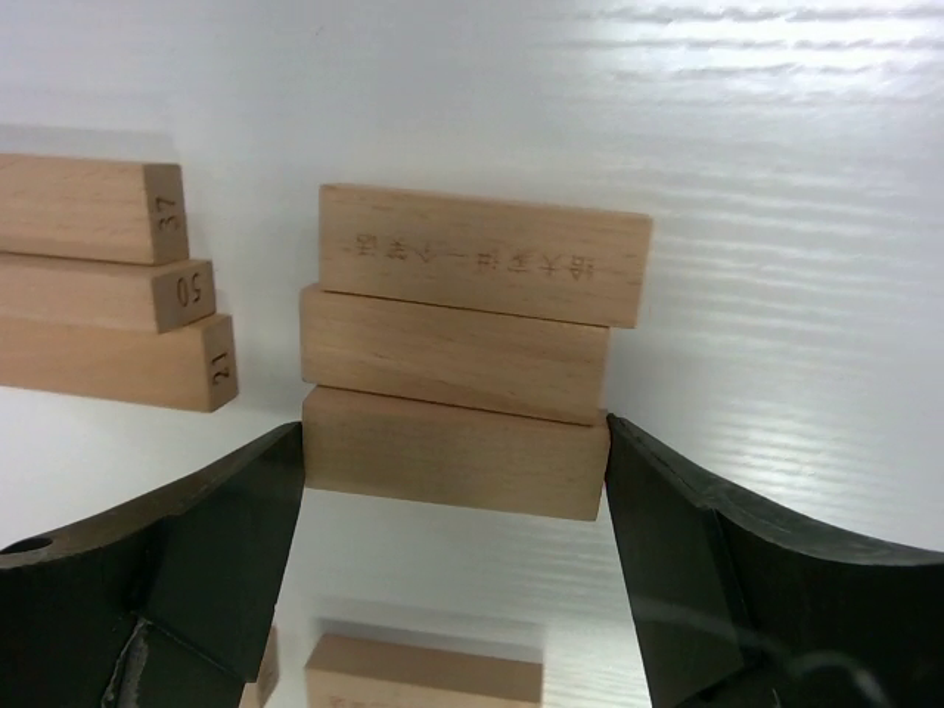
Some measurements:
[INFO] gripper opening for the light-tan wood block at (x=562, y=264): 1.0 in
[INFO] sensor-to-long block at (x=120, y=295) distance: 5.5 in
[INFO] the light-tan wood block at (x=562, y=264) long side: 2.9 in
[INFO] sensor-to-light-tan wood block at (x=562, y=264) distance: 5.0 in
